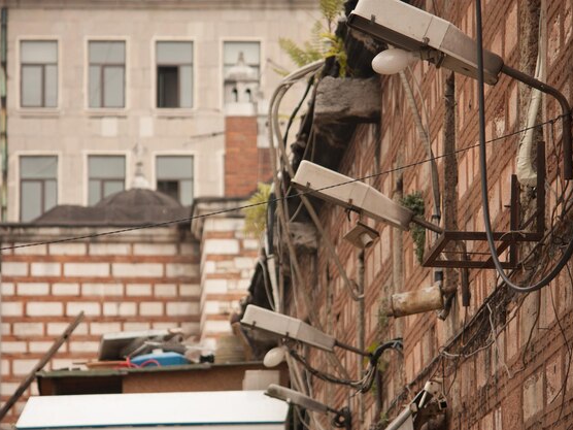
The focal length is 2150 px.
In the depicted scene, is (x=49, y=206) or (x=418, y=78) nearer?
(x=418, y=78)

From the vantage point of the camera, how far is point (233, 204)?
45185mm

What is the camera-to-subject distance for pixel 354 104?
64.0ft

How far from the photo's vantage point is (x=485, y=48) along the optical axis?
44.6 feet

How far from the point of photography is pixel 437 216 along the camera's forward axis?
15393 millimetres

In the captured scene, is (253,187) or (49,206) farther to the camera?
(49,206)

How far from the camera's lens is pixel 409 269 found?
17.6 m

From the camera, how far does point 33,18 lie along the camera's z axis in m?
60.0

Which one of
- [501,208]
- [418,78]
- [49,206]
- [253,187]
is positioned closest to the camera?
[501,208]

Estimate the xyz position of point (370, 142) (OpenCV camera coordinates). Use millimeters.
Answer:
(790, -679, 20252)

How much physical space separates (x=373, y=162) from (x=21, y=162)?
40106mm

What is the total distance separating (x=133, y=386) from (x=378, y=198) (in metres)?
13.4

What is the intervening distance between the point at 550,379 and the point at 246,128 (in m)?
35.0

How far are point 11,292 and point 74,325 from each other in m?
12.5

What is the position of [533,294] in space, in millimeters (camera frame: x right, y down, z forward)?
(1368, 440, 11925)

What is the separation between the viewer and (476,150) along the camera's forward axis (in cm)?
1414

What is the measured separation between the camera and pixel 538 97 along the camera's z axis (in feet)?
39.3

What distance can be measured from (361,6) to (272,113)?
27.7ft

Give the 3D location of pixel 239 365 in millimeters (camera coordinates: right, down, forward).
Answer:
(-615, 1972, 28202)

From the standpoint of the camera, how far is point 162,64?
60368mm

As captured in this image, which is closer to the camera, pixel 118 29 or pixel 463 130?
pixel 463 130

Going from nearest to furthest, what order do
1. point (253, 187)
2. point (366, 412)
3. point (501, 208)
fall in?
point (501, 208)
point (366, 412)
point (253, 187)

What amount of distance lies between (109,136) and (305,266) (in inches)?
1282
